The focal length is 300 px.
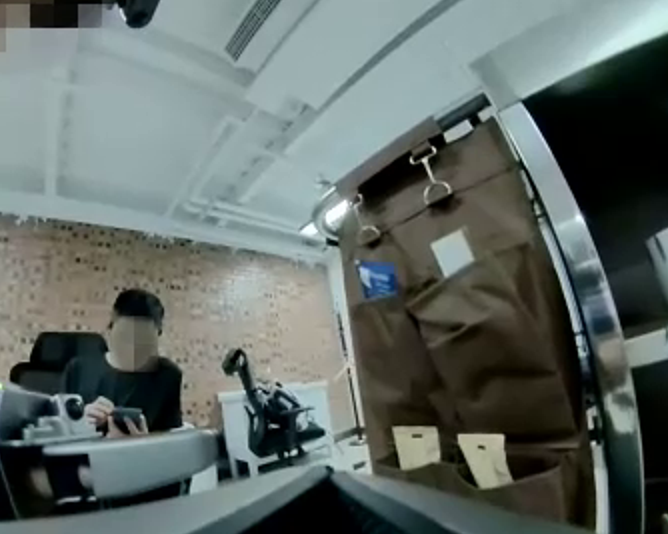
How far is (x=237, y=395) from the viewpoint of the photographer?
2.499 meters

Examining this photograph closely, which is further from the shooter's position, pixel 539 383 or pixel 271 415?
pixel 271 415

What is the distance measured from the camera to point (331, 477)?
93 millimetres

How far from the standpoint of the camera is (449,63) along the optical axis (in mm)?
2009

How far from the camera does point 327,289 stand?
401.9 cm

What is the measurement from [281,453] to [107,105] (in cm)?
285.8

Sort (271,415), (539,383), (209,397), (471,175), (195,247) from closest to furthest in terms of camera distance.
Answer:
(539,383) → (471,175) → (271,415) → (209,397) → (195,247)

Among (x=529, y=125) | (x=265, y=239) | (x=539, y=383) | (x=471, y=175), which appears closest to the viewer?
(x=539, y=383)

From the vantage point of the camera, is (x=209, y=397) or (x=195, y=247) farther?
(x=195, y=247)

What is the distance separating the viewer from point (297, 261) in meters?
3.866

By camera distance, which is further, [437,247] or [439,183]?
[439,183]

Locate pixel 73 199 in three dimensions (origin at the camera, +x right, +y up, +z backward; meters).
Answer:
(-2.395, 0.706, -2.300)

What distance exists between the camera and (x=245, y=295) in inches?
125.81

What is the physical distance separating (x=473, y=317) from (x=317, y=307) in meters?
3.607

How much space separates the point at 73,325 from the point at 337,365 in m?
2.853

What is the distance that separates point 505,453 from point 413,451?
105 millimetres

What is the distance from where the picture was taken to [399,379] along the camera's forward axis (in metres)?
0.313

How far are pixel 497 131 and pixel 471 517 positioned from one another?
0.342 metres

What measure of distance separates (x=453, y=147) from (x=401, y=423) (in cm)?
32.5

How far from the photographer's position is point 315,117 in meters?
2.247

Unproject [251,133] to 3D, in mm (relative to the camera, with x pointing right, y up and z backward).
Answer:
(-670, 1109, -2386)

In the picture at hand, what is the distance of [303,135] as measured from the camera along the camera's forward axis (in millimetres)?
2362

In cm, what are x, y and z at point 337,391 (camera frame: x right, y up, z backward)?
(3.7, -142.7, -329.1)
